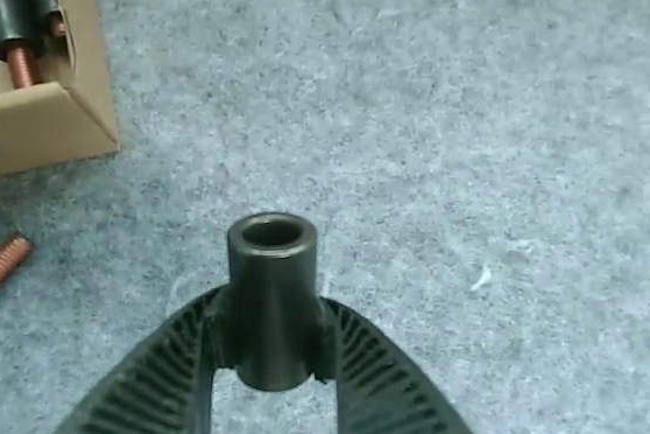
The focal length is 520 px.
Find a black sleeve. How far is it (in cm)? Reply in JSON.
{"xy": [271, 263], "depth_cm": 10.2}
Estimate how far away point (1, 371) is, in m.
0.183
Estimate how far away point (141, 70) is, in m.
0.208
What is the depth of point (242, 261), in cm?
10.4
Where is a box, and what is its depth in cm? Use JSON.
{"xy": [0, 141], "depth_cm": 16.8}
